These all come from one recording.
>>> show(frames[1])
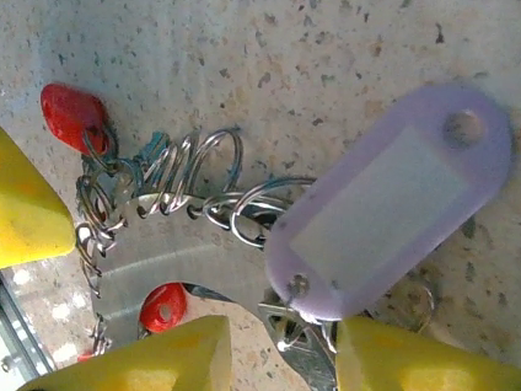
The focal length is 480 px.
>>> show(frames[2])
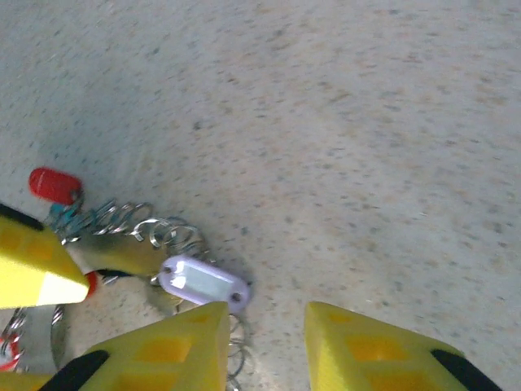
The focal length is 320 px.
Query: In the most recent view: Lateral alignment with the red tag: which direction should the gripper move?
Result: Left
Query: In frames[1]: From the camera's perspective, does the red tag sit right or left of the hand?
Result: Left
